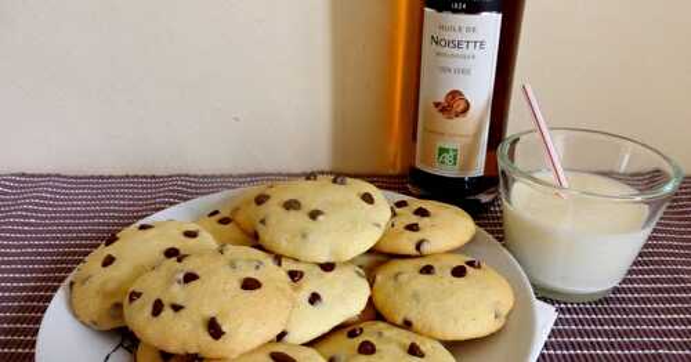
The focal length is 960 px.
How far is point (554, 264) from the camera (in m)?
0.502
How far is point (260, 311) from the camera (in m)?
0.421
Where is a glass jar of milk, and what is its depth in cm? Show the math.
Pixel: (581, 212)
Edge pixels: (520, 263), (650, 147)
Apparent span = sqrt((650 - 520)^2 + (263 - 147)^2) = 174 px
Real span ≈ 9.2 cm
Depth = focal length * real span / apparent span = 960 * 9.2 / 174 = 50.8 cm
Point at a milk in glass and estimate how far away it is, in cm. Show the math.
Pixel: (575, 232)
Edge pixels: (505, 228), (647, 238)
Apparent span = sqrt((647 - 505)^2 + (238 - 228)^2) = 142 px
Real span ≈ 7.4 cm
Depth = focal length * real span / apparent span = 960 * 7.4 / 142 = 50.0 cm
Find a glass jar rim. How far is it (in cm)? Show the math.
Pixel: (568, 191)
Edge pixels: (498, 155), (682, 180)
Apparent span = sqrt((682 - 498)^2 + (180 - 155)^2) = 186 px
Real span ≈ 9.6 cm
Depth = focal length * real span / apparent span = 960 * 9.6 / 186 = 49.5 cm
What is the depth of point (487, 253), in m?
0.501
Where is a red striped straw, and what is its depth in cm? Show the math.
Pixel: (545, 137)
Edge pixels: (525, 84), (564, 187)
Apparent span = sqrt((564 - 525)^2 + (187 - 84)^2) = 110 px
Real span ≈ 5.9 cm
Depth = focal length * real span / apparent span = 960 * 5.9 / 110 = 51.5 cm
